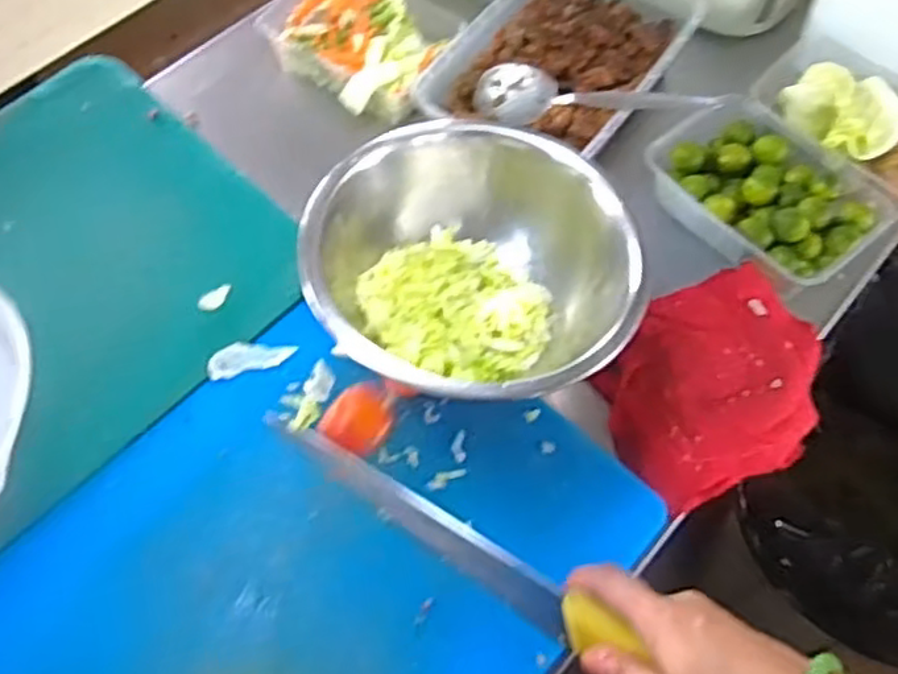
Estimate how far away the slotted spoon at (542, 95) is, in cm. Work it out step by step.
Opposite edges: (488, 68), (716, 108)
True size across the line of sight ≈ 19.7 cm
Apparent size = √((716 − 488)² + (108 − 68)²) = 231 px
Focal length ≈ 840 px
Depth = focal length × true size ÷ apparent size = 840 × 19.7 ÷ 231 = 71.6 cm
